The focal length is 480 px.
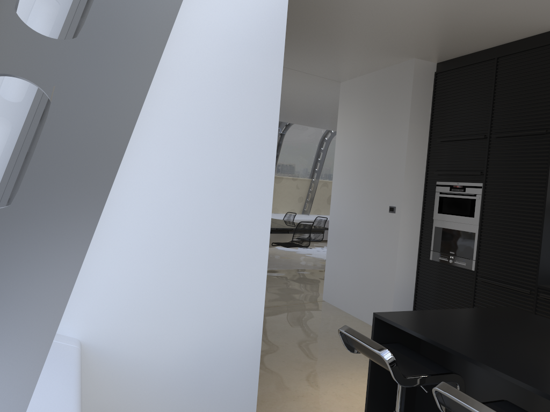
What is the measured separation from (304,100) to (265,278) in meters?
5.48

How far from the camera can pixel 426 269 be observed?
498 cm

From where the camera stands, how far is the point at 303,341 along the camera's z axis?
4.61 meters

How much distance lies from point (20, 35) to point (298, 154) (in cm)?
1203

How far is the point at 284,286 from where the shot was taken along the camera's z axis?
7083 millimetres

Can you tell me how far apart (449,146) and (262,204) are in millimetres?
2808

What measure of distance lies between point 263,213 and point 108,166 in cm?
192

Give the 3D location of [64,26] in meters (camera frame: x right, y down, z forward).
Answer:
(-0.87, -0.74, 1.96)

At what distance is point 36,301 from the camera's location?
795 millimetres

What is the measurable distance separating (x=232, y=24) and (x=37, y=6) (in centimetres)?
140

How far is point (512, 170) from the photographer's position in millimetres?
4082

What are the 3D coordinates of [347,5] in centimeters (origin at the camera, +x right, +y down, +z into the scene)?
(56, -154, 364)

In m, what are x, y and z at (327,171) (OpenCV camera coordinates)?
(1.48, -0.98, 13.49)

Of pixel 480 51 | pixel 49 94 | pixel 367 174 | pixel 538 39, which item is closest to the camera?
pixel 49 94

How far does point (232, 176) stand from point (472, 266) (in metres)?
2.81

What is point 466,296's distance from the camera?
4476mm

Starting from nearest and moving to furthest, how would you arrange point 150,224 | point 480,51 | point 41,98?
point 41,98 < point 150,224 < point 480,51

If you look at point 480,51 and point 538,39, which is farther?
point 480,51

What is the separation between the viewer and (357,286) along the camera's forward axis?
563cm

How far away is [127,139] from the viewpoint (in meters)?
0.83

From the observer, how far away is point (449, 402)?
1.65 m

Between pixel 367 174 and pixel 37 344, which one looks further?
pixel 367 174

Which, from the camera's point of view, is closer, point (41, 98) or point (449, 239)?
point (41, 98)
